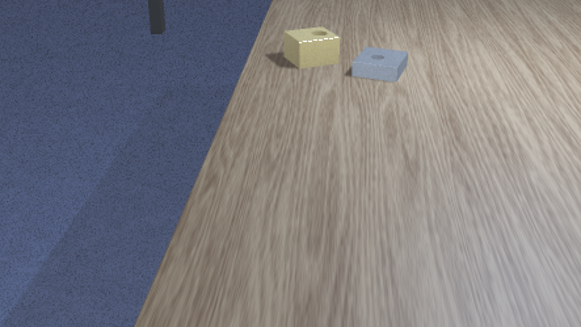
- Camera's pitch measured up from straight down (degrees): 62
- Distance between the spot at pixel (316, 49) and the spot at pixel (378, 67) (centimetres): 10.4
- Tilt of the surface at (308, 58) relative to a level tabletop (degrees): 90
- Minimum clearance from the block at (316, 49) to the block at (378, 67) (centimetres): 3.4
